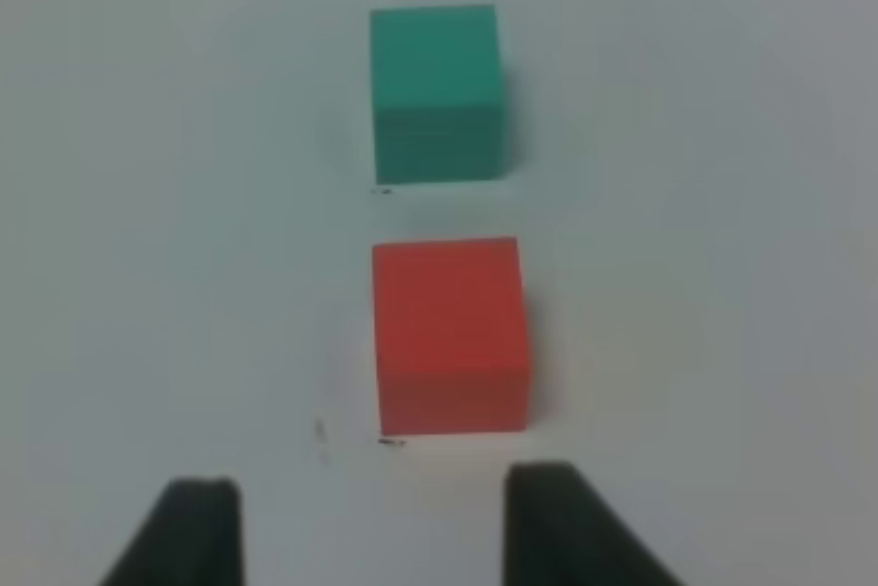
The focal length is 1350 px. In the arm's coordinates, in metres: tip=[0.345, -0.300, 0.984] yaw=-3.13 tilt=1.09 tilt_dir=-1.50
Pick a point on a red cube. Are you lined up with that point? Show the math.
Red cube: pixel (446, 335)
Going straight down, the gripper lands: below the picture
Error right in the picture ≈ 0.019 m
Error up in the picture ≈ 0.142 m
Picture right, in the arm's axes = (cos(yaw), sin(yaw)) = (cos(-3.13), sin(-3.13)) = (-1.000, -0.012)
Picture up, in the arm's axes = (-sin(yaw), cos(yaw)) = (0.012, -1.000)
Move = error right × picture right + error up × picture up = 0.019 × (-1.000, -0.012) + 0.142 × (0.012, -1.000) = (-0.017, -0.142) m
New position = tip + move = (0.345, -0.300) + (-0.017, -0.142) = (0.328, -0.442) m
Length of the move = √((-0.017)² + (-0.142)²) = 0.143 m
Lined up (within 0.02 m)? 0.143 ≥ 0.02, so no
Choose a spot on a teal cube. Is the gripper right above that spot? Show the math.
Teal cube: pixel (437, 94)
Going straight down, the gripper lands: below the picture
Error right in the picture ≈ 0.022 m
Error up in the picture ≈ 0.222 m
Picture right, in the arm's axes = (cos(yaw), sin(yaw)) = (cos(-3.13), sin(-3.13)) = (-1.000, -0.012)
Picture up, in the arm's axes = (-sin(yaw), cos(yaw)) = (0.012, -1.000)
Move = error right × picture right + error up × picture up = 0.022 × (-1.000, -0.012) + 0.222 × (0.012, -1.000) = (-0.019, -0.222) m
New position = tip + move = (0.345, -0.300) + (-0.019, -0.222) = (0.326, -0.522) m
Length of the move = √((-0.019)² + (-0.222)²) = 0.223 m
Lined up (within 0.02 m)? 0.223 ≥ 0.02, so no
